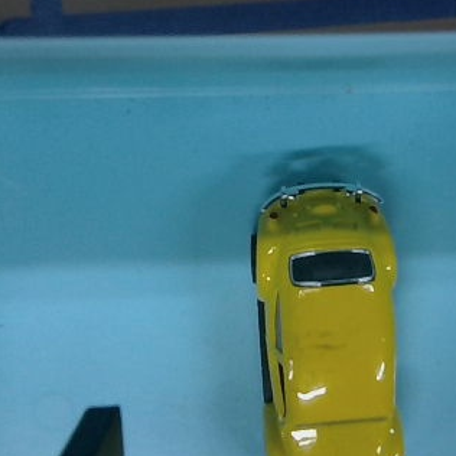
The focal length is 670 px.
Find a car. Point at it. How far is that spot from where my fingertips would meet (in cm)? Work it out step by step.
Where the fingertips would meet: at (322, 416), depth ≈ 16.0 cm
Car: at (322, 247), depth ≈ 19.7 cm
Ahead = object depth - fingertip depth = 19.7 - 16.0 = 3.7 cm
Right of the fingertips ≈ 0.3 cm
Down from the fingertips ≈ -3.6 cm
Distance = √(ahead² + right² + down²) = √(3.7² + 0.3² + (-3.6)²) = 5.2 cm
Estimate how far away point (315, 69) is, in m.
0.224
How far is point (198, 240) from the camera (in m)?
0.229
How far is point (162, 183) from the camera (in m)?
0.225
